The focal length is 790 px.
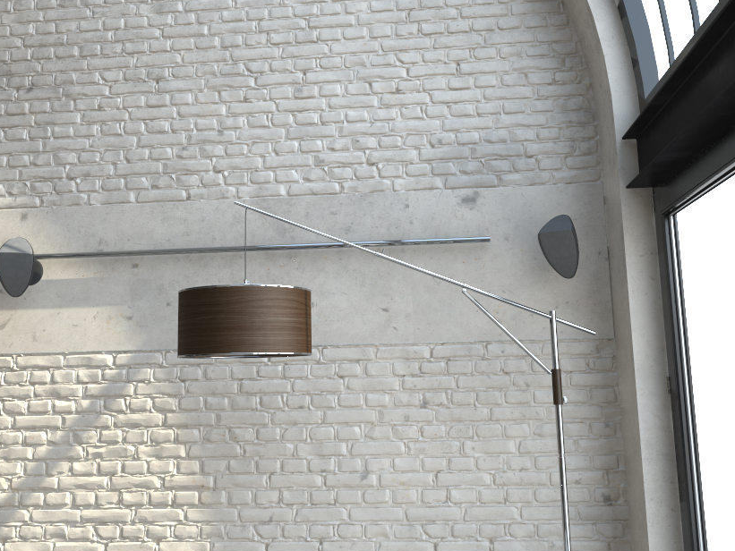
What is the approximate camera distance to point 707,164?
2.87 m

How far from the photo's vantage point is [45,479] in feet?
13.3

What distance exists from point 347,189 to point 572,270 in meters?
1.21

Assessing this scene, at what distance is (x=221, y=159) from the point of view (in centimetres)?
420

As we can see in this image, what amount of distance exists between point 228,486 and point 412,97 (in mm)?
2199

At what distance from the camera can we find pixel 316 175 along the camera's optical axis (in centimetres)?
414

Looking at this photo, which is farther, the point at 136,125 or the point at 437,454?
the point at 136,125

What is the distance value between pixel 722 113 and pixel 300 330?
1733mm

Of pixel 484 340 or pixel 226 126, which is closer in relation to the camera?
pixel 484 340

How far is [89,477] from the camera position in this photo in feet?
13.3

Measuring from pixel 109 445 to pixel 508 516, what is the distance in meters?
2.02

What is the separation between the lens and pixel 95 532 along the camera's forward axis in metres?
4.02

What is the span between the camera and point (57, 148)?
4.28 m

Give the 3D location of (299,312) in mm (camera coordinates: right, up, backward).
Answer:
(-275, -149, -3210)

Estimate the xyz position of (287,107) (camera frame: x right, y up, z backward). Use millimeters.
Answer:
(-426, 897, -4193)

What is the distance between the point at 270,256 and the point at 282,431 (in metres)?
0.89

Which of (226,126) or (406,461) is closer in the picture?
(406,461)

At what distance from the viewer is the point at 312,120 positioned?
4.18 metres

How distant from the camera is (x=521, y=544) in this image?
3.83 meters

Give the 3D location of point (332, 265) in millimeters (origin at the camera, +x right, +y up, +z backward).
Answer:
(-180, 54, -4070)

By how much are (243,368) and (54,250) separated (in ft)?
4.00
